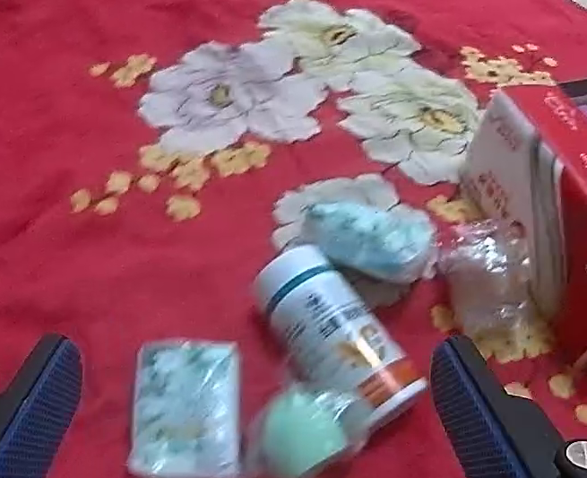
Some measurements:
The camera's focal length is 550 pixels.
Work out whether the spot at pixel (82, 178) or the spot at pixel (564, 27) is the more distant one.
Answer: The spot at pixel (564, 27).
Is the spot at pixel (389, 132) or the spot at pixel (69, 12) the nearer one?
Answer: The spot at pixel (389, 132).
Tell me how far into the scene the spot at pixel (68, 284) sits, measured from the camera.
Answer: 33.5 cm.
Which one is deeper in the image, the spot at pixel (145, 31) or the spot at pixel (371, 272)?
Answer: The spot at pixel (145, 31).
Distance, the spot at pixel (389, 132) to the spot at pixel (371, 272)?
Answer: 15.4 cm.
